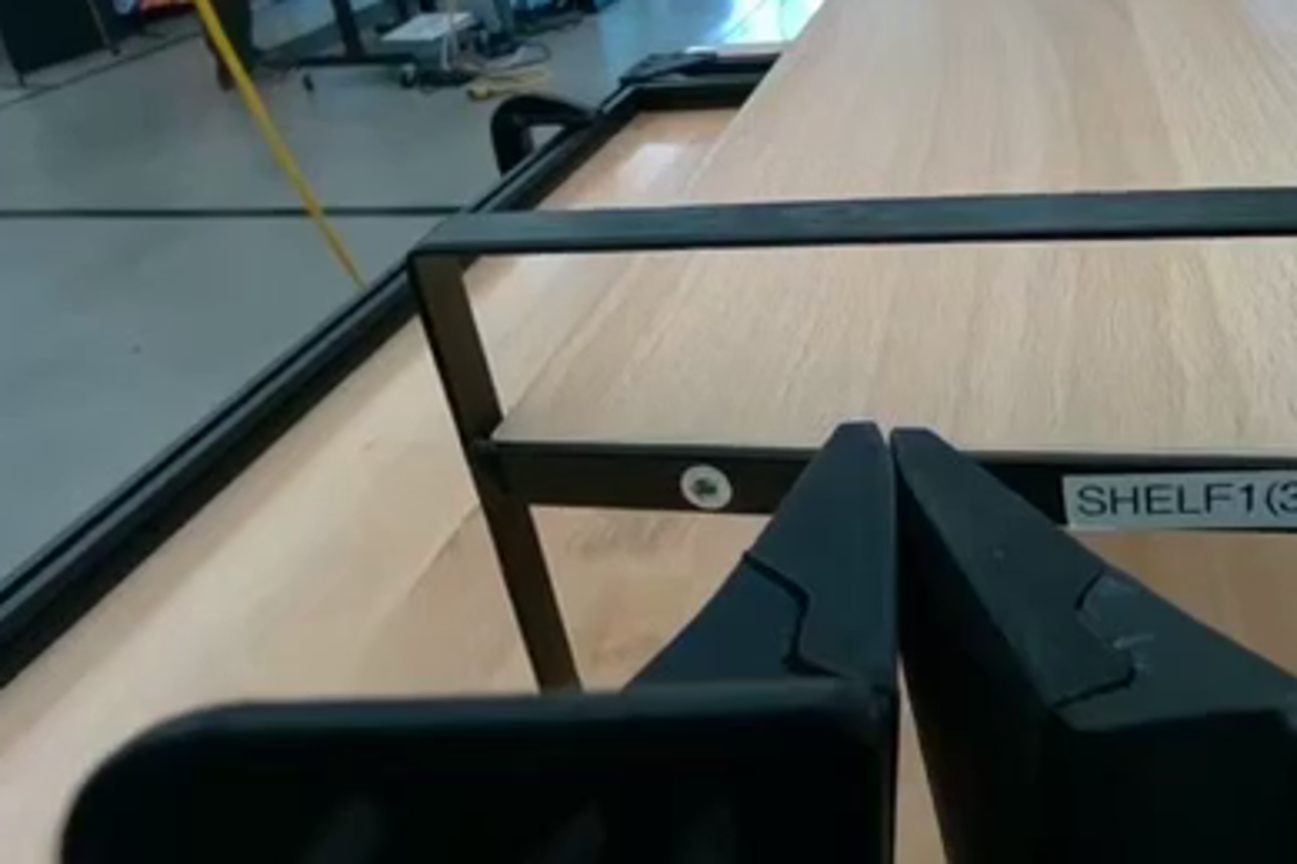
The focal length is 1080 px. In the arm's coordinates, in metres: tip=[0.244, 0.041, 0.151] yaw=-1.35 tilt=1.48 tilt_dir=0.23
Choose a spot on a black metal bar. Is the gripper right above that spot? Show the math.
Black metal bar: at (435, 275)
Going straight down, the gripper lands at: (906, 665)
Offset right in the picture ≈ -0.061 m
Offset up in the picture ≈ 0.049 m
Picture right, in the arm's axes = (cos(yaw), sin(yaw)) = (cos(-1.35), sin(-1.35)) = (0.219, -0.976)
Picture up, in the arm's axes = (-sin(yaw), cos(yaw)) = (0.976, 0.219)
Move = offset right × picture right + offset up × picture up = -0.061 × (0.219, -0.976) + 0.049 × (0.976, 0.219) = (0.034, 0.070) m
Goal = tip + move = (0.244, 0.041) + (0.034, 0.070) = (0.278, 0.111) m
Distance to move = √(0.034² + 0.070²) = 0.078 m
Lined up (within 0.02 m)? 0.078 ≥ 0.02, so no
